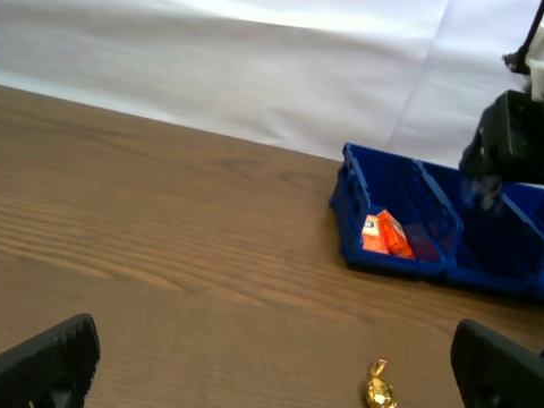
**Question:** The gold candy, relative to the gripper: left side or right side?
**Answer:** Right

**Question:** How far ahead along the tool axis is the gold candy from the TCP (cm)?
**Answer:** 11.2 cm

